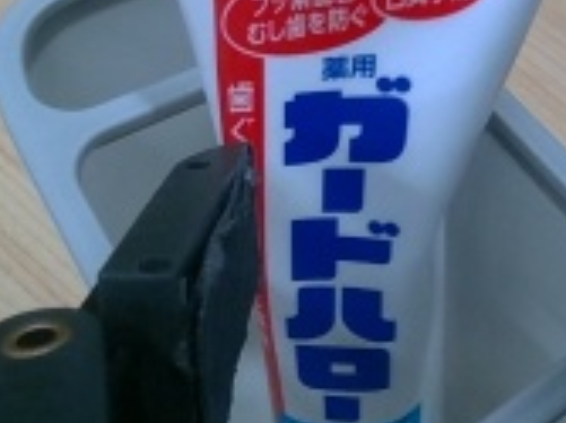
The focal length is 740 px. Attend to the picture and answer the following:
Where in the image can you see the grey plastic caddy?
(69,99)

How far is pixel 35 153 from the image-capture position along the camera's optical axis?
12.5cm

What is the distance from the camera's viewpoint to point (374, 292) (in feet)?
0.362

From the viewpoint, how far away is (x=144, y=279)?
69 mm

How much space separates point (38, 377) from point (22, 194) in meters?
0.204

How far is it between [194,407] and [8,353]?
0.056ft

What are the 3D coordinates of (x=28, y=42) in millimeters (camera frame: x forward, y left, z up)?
(139, 46, 31)

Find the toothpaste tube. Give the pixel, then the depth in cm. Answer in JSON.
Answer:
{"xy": [374, 208], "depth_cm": 10.0}

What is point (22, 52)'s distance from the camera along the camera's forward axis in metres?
0.135

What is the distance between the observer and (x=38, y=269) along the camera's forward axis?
0.790ft

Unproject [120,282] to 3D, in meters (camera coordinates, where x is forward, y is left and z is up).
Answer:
(0.070, 0.014, -0.006)

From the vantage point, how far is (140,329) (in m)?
0.070

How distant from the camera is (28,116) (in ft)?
0.420

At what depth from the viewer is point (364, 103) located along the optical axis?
0.304 feet
